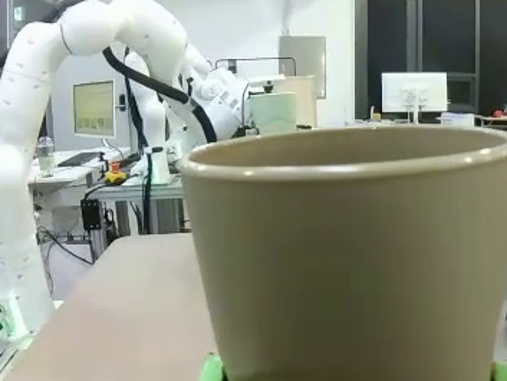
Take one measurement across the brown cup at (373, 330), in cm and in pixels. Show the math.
True size ≈ 5.9 cm
Endpoints: (212, 323), (496, 337)
Size in the image = √((496 - 212)² + (337 - 323)²) = 284 px
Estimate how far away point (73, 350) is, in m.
0.65
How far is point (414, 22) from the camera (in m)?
6.07
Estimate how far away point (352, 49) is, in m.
6.03
